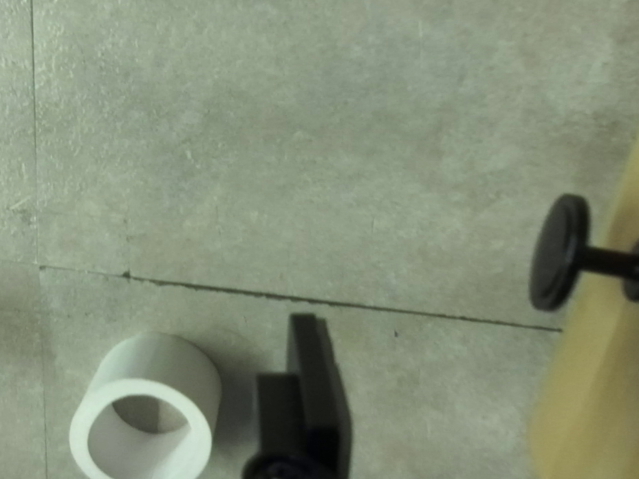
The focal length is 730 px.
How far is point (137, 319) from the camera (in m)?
0.338
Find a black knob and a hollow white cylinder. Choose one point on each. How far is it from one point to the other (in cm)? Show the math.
Black knob: pixel (566, 256), depth ~ 17.8 cm
Hollow white cylinder: pixel (144, 465), depth ~ 34.6 cm
Gap across the image ~ 14.8 cm
Depth gap = 34.6 - 17.8 = 16.8 cm
Total distance = sqrt(gap across the image**2 + depth gap**2) = sqrt(14.8**2 + 16.8**2) = 22.4 cm
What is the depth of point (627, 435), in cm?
18.2
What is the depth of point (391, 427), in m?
0.351
